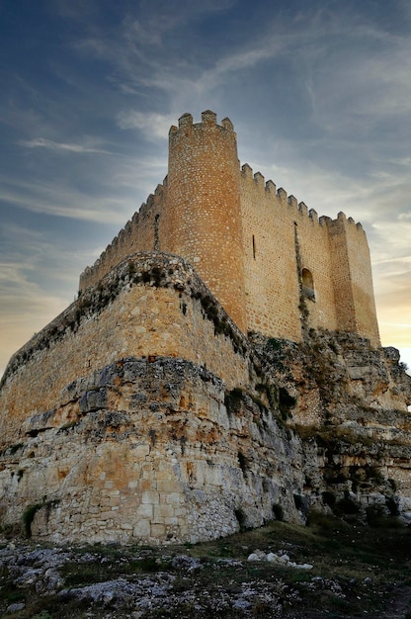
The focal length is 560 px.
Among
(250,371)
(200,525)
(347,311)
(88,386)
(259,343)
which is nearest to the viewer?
(200,525)

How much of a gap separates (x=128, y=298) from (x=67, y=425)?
3.54 m

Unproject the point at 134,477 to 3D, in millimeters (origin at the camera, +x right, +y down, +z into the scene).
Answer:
(-1486, 3523, 11727)

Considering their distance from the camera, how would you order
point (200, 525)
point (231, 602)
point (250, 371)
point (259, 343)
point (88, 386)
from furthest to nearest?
point (259, 343) > point (250, 371) > point (88, 386) > point (200, 525) > point (231, 602)

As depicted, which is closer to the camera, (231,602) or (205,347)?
(231,602)

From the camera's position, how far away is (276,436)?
18.6 meters

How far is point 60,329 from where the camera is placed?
1784 cm

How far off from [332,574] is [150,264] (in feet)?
28.3

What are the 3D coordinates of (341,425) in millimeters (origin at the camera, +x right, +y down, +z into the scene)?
(5788, 4946, 23750)

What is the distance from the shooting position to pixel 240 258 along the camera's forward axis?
22.3 m

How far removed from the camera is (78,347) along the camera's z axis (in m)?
16.1

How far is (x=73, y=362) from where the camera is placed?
52.6ft

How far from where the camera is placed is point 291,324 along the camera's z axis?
1044 inches

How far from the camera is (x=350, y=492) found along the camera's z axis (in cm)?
2144

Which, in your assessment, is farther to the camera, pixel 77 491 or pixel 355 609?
pixel 77 491

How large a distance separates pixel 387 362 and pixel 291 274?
6.94 metres

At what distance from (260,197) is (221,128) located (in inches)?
203

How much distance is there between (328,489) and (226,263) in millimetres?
9548

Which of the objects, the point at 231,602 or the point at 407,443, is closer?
the point at 231,602

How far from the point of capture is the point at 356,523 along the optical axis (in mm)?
20234

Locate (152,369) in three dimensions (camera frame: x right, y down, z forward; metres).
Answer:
(-1.25, 1.41, 13.16)

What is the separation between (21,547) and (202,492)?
4.00 metres

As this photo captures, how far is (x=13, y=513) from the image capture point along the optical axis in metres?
14.6
